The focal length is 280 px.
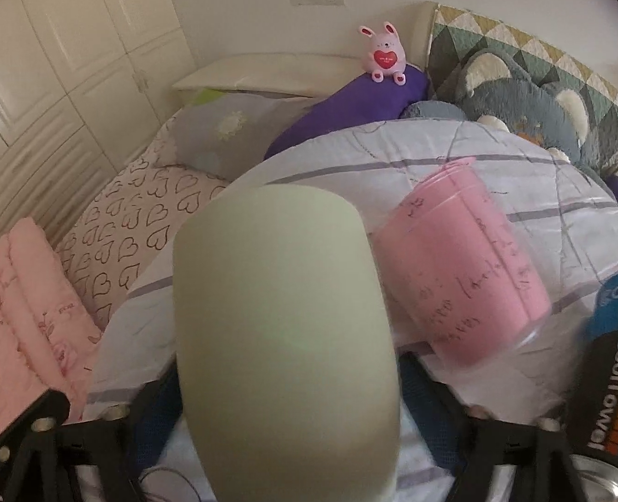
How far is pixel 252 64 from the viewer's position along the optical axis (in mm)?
1110

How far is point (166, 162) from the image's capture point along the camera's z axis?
3.207 ft

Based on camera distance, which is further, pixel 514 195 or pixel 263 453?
pixel 514 195

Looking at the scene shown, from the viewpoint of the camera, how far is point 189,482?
3.58 inches

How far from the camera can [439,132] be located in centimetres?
22.1

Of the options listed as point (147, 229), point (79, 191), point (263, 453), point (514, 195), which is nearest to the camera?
point (263, 453)

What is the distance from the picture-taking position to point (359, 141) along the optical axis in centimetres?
21.8

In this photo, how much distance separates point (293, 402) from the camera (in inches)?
2.44

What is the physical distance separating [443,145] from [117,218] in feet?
3.449

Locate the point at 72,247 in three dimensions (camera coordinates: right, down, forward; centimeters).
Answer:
(-93.2, -4.3, 84.3)

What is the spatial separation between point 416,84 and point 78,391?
1.047 meters

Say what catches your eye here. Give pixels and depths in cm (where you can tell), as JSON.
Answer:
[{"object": "striped white quilt", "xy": [554, 185]}, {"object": "pink clear-walled cup", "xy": [466, 277]}, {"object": "pale green cup", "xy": [286, 360], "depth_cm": 6.6}]

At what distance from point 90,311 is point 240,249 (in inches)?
34.88

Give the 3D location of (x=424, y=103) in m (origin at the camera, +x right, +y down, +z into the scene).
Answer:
(0.287, -0.370, 0.599)

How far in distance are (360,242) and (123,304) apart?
0.160m

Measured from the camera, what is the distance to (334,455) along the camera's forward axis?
0.058 meters

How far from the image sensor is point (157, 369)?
0.125 metres

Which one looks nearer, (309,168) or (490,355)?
(490,355)
